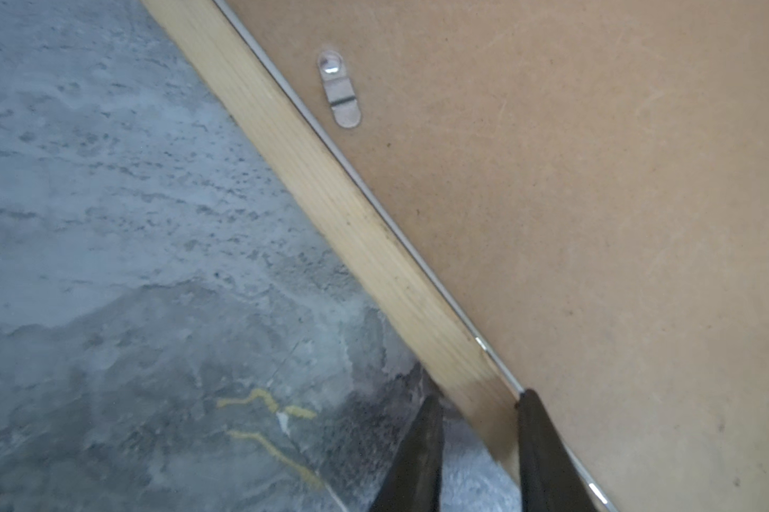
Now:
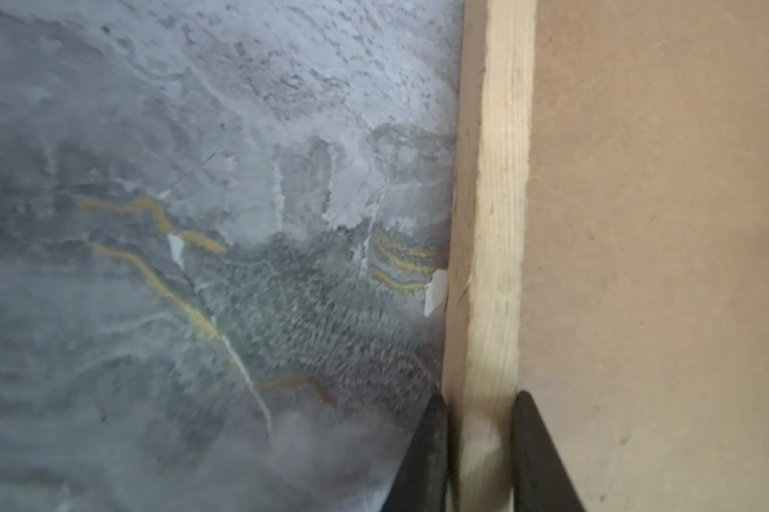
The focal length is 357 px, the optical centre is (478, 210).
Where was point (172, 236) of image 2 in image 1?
[279, 413]
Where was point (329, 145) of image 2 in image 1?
[377, 311]
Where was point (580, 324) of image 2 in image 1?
[627, 421]
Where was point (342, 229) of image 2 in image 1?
[399, 377]
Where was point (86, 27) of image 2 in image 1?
[205, 277]
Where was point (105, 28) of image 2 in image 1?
[216, 274]
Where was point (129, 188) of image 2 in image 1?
[246, 384]
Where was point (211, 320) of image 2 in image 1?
[316, 473]
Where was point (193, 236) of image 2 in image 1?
[293, 410]
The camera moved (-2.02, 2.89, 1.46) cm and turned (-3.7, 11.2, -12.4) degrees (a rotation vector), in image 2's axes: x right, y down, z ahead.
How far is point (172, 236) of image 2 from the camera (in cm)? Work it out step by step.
Match in image 1: (279, 413)
Lens distortion: small, but non-square pixels can throw off triangulation
Depth by eye ≈ 8.1 cm
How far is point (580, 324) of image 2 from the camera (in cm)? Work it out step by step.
Match in image 1: (627, 421)
Lens distortion: small, but non-square pixels can throw off triangulation
Depth by eye ≈ 10.8 cm
